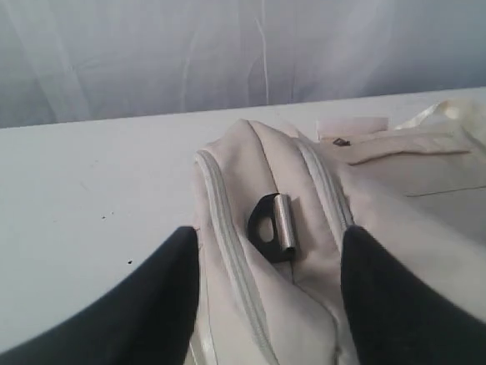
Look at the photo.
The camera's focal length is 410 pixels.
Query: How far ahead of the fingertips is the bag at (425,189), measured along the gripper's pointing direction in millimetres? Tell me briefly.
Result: Approx. 292 millimetres.
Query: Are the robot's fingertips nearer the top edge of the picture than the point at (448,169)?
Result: No.
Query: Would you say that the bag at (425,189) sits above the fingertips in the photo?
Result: Yes.
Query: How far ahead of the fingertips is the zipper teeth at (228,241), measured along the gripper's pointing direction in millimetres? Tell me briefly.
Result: Approx. 126 millimetres.
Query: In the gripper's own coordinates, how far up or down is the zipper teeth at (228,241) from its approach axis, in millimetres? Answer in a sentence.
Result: Move the gripper 79 millimetres down.
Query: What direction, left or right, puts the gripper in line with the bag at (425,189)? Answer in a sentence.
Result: I'd say right.
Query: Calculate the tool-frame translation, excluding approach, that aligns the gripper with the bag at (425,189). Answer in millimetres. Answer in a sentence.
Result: The gripper should go 167 millimetres right and 124 millimetres down.
